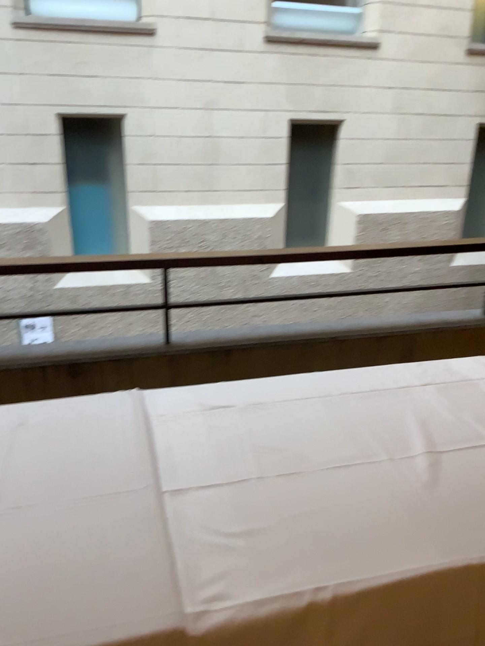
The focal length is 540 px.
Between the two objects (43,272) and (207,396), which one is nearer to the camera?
(207,396)

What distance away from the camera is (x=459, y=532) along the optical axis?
3.62ft

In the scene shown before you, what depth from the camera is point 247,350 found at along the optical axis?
107 inches

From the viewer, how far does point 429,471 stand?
4.19 feet

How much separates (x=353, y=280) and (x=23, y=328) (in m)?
1.63

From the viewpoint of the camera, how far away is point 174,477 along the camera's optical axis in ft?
4.09

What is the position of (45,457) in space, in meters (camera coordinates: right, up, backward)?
(-0.48, -0.34, -1.30)

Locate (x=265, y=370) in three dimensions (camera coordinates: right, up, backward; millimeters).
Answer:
(117, -272, -2652)

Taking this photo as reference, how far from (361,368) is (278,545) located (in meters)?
0.85

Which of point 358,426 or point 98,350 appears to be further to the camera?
point 98,350

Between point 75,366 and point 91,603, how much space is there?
163 cm

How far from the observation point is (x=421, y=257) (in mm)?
2832

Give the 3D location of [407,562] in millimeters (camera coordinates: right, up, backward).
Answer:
(315, -471, -1025)

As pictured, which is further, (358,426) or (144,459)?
(358,426)

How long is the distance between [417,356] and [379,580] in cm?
190

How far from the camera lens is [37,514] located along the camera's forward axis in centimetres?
112

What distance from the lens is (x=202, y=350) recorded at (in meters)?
2.62

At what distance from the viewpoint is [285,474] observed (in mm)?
1267

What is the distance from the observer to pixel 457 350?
9.02 ft

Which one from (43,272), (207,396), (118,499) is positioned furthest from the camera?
(43,272)

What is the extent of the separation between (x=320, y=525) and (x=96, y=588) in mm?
454

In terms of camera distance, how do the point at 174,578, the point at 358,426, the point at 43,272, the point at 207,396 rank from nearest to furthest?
1. the point at 174,578
2. the point at 358,426
3. the point at 207,396
4. the point at 43,272

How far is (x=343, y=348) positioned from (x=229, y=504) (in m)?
1.72
